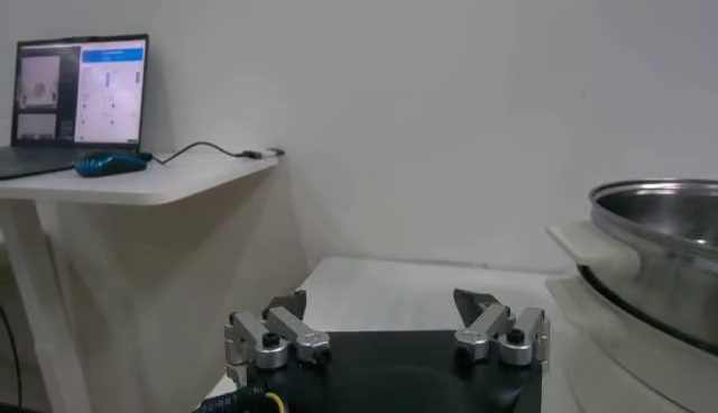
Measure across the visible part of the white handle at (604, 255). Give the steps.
Real size: about 8.0 cm
Edges: (556, 225), (634, 274)
Size in the image = sqrt((634 - 556)^2 + (274 - 225)^2) = 92 px
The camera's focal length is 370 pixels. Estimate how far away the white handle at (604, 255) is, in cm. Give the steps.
Depth = focal length * real size / size in the image = 370 * 8.0 / 92 = 32.2 cm
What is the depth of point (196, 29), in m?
0.75
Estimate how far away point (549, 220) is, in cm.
66.4
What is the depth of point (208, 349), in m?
0.94
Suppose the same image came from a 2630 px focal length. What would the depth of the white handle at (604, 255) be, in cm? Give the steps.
Depth = focal length * real size / size in the image = 2630 * 8.0 / 92 = 228.7 cm
